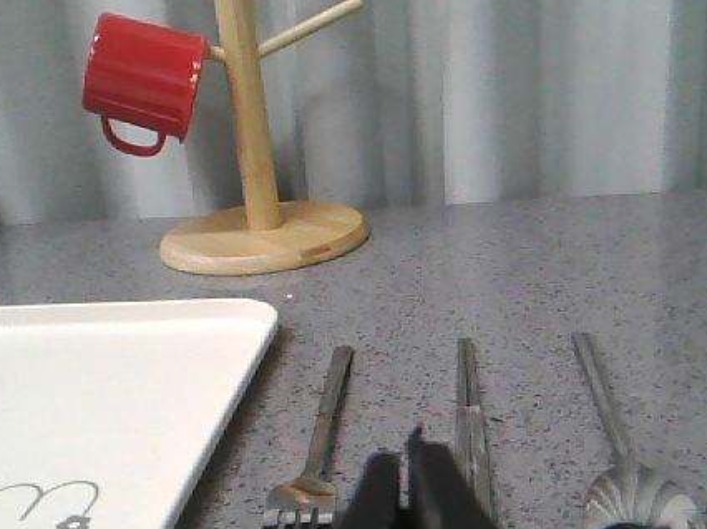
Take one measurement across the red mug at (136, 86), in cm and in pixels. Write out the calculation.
True size ≈ 6.6 cm
Edge pixels: (86, 75), (192, 100)
Size in the image = √((192 - 86)² + (100 - 75)²) = 109 px
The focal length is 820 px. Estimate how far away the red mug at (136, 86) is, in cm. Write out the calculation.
Depth = focal length · true size / size in the image = 820 · 6.6 / 109 = 49.7 cm
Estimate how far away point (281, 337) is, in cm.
43.6
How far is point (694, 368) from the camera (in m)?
0.373
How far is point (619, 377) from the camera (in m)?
0.369
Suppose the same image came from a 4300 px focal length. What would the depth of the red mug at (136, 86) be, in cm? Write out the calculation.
Depth = focal length · true size / size in the image = 4300 · 6.6 / 109 = 260.4 cm
